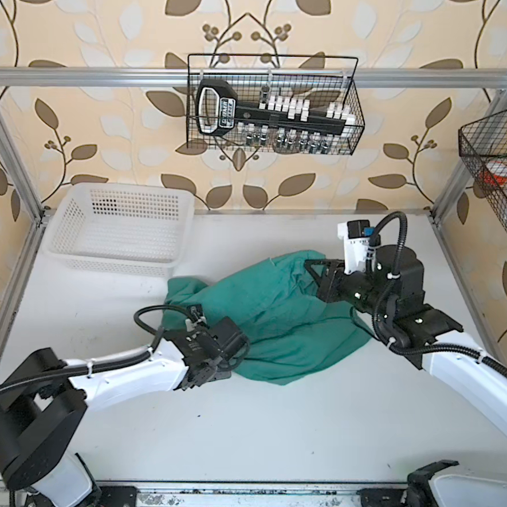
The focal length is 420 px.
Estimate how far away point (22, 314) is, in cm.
103.9
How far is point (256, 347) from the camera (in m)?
0.937
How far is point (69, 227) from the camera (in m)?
1.120
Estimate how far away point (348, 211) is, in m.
1.233
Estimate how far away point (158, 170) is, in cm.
115.7
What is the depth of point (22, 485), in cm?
45.6
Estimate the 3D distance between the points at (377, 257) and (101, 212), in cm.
81.3
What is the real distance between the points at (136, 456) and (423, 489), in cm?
54.0
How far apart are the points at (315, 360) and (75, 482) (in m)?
0.526
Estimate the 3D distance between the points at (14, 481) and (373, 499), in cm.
63.2
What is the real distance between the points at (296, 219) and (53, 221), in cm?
66.5
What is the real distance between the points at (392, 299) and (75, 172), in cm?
88.5
